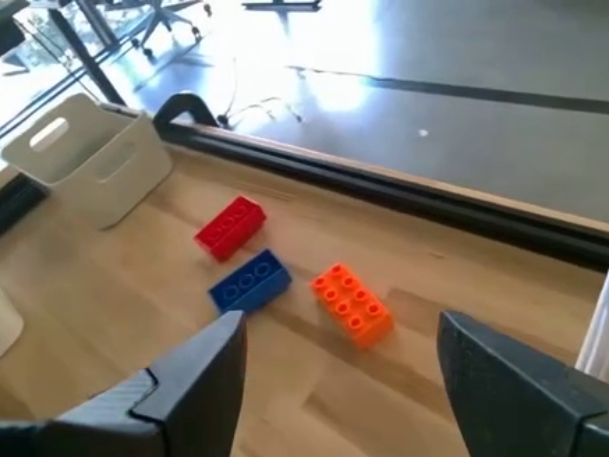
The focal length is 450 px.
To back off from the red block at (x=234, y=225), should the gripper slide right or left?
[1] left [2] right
2
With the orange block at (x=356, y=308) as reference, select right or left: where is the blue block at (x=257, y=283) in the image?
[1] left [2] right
1
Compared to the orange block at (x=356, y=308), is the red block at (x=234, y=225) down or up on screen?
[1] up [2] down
1
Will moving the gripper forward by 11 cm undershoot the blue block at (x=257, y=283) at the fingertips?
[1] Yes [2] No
1
